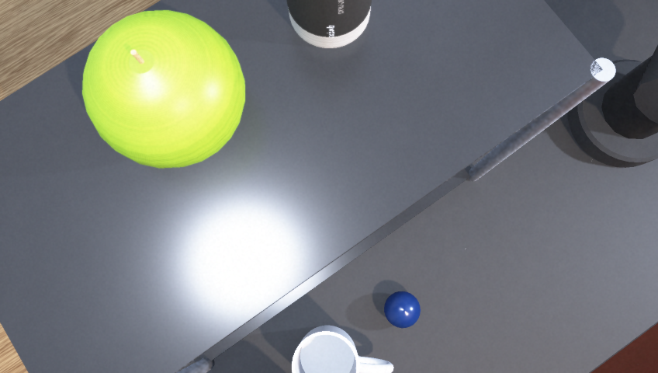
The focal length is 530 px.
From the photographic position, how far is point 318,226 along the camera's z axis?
1.014ft

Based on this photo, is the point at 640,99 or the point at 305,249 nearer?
the point at 305,249

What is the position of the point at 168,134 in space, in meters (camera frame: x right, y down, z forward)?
(-0.077, -0.025, 0.255)

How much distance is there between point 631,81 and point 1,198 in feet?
1.879

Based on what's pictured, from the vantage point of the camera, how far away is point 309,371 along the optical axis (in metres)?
0.591

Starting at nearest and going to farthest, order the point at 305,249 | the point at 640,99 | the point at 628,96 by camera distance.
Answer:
the point at 305,249
the point at 640,99
the point at 628,96

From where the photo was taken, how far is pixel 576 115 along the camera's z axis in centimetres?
61.9

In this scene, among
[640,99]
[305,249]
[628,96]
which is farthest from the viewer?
[628,96]

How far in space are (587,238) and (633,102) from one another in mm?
163

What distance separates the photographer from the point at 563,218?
2.043ft

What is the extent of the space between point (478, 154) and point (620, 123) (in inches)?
14.26

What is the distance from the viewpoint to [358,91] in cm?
32.4

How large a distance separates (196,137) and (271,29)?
0.105 meters

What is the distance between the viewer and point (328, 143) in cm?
31.8

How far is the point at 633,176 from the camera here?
0.631 metres

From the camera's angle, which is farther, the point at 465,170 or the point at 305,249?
the point at 465,170

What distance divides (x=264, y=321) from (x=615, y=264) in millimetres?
407

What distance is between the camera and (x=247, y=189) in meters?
0.314

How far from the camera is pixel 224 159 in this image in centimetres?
31.7

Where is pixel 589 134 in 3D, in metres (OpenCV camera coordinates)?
(0.297, -0.060, 0.607)

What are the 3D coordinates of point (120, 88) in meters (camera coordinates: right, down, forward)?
(-0.097, -0.046, 0.248)

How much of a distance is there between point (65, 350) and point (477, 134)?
0.268 m
